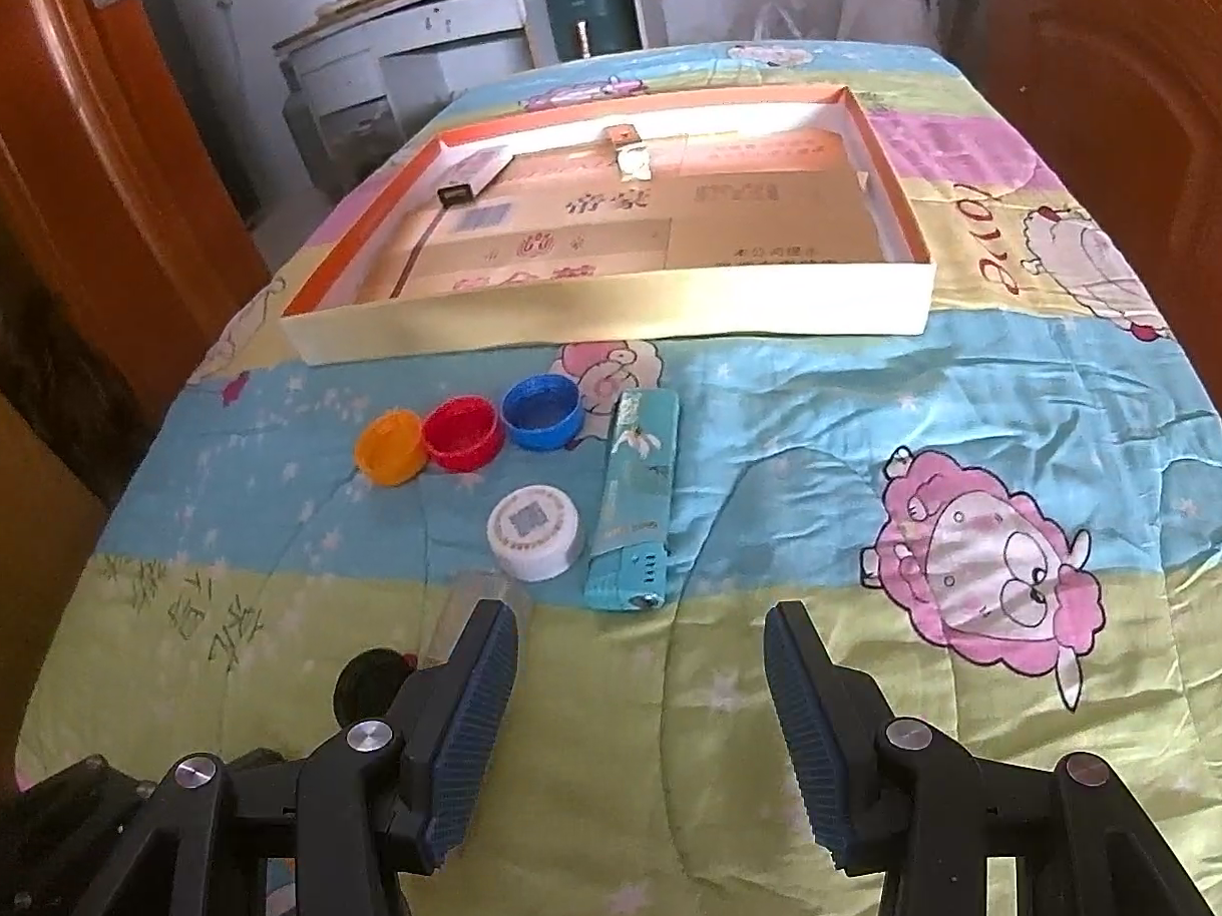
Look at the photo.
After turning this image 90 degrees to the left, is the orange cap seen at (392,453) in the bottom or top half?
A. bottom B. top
A
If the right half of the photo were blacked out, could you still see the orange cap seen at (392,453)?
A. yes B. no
A
